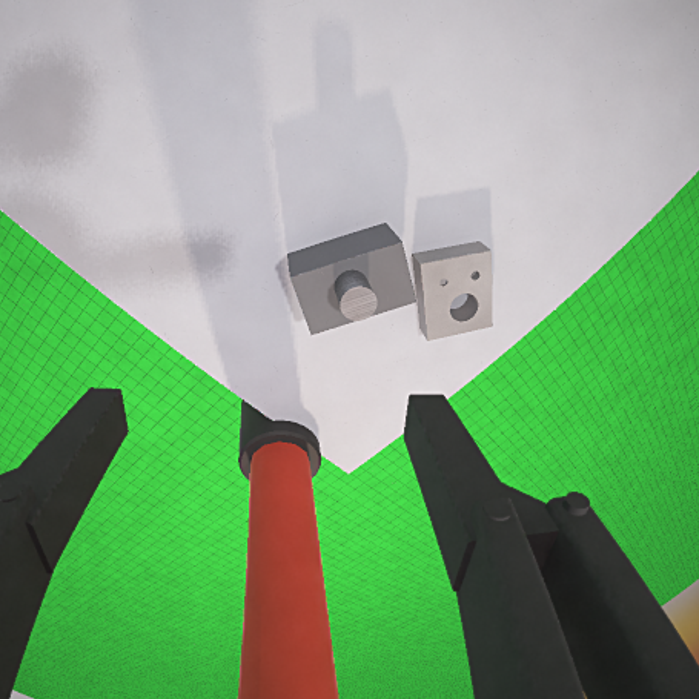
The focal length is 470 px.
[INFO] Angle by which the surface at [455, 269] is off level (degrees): 0°
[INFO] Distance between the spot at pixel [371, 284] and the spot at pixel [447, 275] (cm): 8.0 cm
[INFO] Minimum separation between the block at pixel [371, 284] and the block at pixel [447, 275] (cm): 1.4 cm
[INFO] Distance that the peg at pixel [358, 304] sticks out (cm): 3.3 cm
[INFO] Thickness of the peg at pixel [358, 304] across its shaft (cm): 2.7 cm
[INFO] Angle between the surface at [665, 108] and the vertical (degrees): 90°
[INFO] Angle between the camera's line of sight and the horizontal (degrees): 58°
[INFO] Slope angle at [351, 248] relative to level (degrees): 90°
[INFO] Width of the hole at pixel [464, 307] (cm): 2.8 cm
